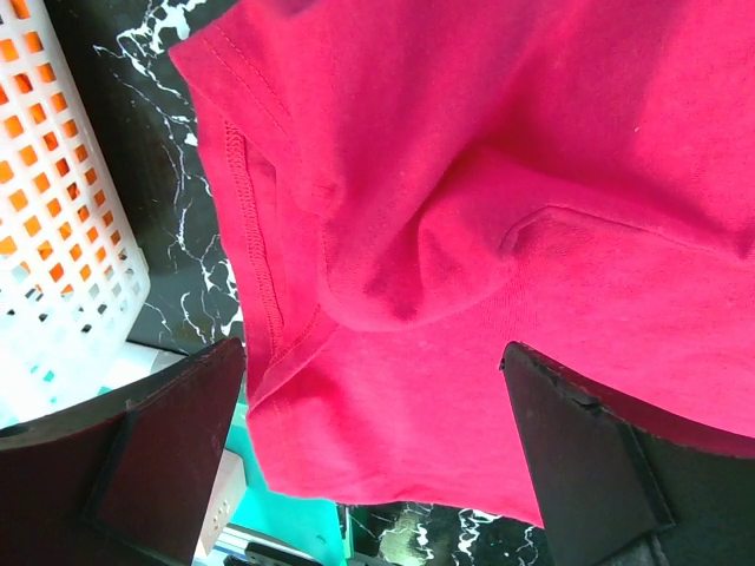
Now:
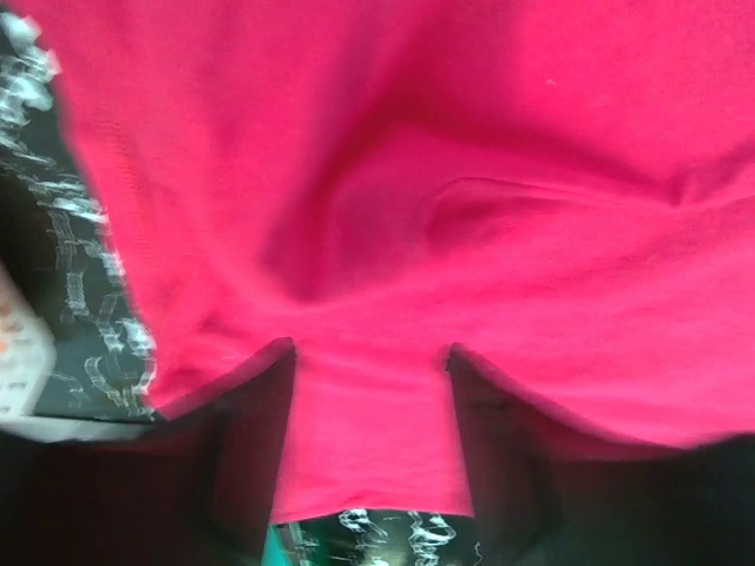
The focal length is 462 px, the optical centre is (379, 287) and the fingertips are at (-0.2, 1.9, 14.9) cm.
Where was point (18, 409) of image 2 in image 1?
[118, 333]
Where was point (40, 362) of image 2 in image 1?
[137, 291]
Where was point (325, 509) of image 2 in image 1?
[381, 499]
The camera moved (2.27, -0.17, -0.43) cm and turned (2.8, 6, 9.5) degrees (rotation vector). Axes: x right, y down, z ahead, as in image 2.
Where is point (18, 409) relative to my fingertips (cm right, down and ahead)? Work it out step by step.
Same point in image 1: (118, 333)
Lens distortion: small
Without the rotation = (118, 333) rotated by (-2.8, -6, -9.5) degrees = (62, 410)
Shift in x = 62 - 18 = 44 px
Pixels from centre = 62 - 379 = -317 px
Depth = (focal length * move right - pixels from centre * move ahead) / shift = (462 * 2.27 - (-317) * (-0.43)) / 44 = (1048.74 - 136.31) / 44 = 912.43 / 44 = 20.7 cm
Right of the camera ~ -16.4 cm
Down from the camera ~ 5.6 cm
From the fingertips = (right, down, depth) - fingertips = (-16.4, 5.6, 20.7) - (-0.2, 1.9, 14.9) = (-16.2, 3.7, 5.8) cm
Would the fingertips close on that exact spot? no
